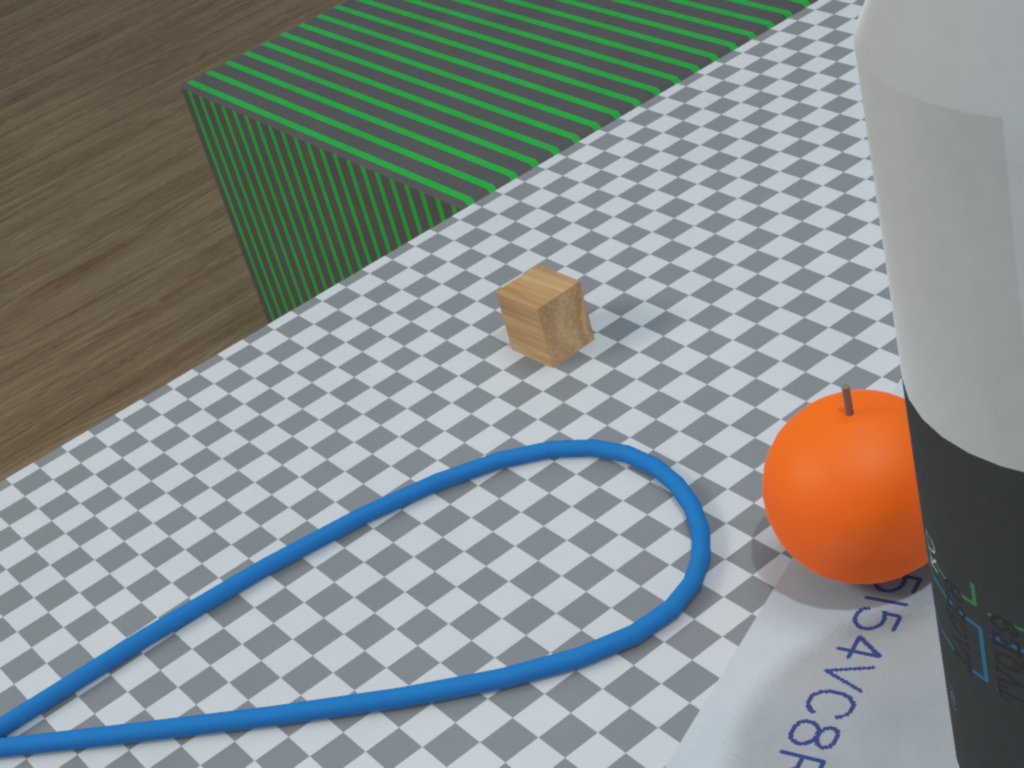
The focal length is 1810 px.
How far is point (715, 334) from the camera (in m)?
0.694
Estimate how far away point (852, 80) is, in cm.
84.1
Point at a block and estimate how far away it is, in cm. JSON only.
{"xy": [545, 315], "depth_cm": 69.1}
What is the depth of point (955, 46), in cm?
30.8
